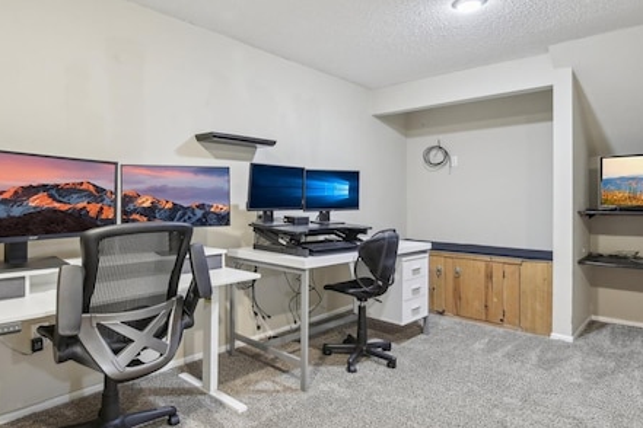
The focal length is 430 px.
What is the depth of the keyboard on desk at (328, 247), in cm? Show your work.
Opposite edges: (306, 249), (358, 244)
Physical size: about 35.8 cm
Size in pixels = sqrt((358 - 306)^2 + (249 - 244)^2) = 52 px
Distance from the camera = focal length * physical size / size in pixels = 430 * 35.8 / 52 = 296.0 cm
